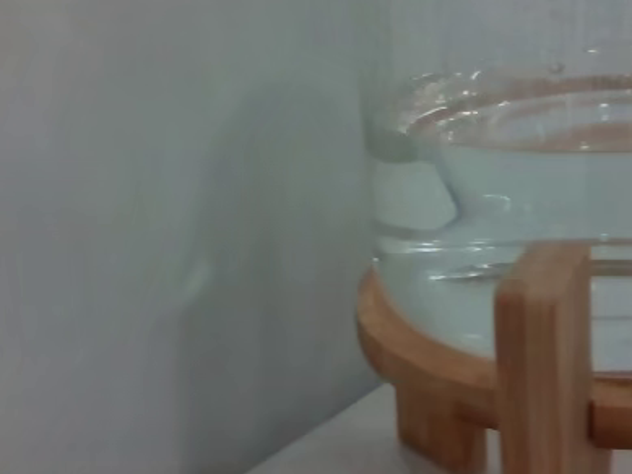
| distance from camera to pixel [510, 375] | 0.22 m |
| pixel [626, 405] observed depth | 0.24 m |
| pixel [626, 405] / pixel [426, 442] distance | 0.17 m |
